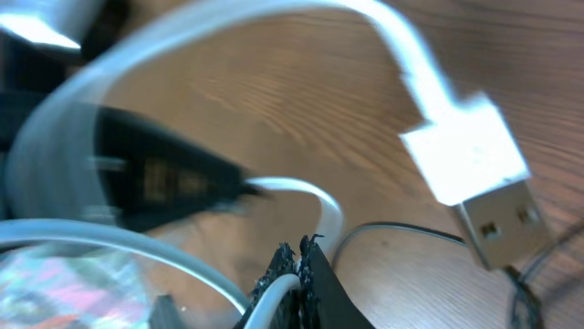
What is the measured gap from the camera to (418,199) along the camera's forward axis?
1.013ft

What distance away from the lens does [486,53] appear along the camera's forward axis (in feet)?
0.992

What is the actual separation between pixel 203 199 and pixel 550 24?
0.344 m

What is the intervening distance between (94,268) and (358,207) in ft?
2.800

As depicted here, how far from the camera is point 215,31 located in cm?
78.3

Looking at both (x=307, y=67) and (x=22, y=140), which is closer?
(x=22, y=140)

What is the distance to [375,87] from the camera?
1.264 feet

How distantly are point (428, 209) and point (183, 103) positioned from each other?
0.681 m

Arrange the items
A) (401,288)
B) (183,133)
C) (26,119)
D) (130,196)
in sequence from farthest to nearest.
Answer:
(183,133) > (401,288) > (130,196) > (26,119)

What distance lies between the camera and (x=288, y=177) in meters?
0.446

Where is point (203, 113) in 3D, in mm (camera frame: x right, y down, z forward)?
(-200, -116, 694)

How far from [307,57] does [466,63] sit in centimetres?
25.4

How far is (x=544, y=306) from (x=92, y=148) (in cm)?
31.5

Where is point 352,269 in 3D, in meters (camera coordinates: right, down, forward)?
(0.072, 0.121, 0.337)

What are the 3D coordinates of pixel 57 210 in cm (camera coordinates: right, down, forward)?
(-9.3, 1.9, 11.7)

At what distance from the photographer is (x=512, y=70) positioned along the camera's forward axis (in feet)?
0.927

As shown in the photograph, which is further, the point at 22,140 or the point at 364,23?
the point at 364,23

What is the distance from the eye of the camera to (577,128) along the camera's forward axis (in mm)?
240

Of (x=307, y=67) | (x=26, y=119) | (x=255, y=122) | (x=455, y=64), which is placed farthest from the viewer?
(x=255, y=122)

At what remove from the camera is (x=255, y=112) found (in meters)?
0.554

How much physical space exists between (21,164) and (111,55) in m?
0.070

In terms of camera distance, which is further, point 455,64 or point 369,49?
point 369,49

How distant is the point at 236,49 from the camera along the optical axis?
0.673m
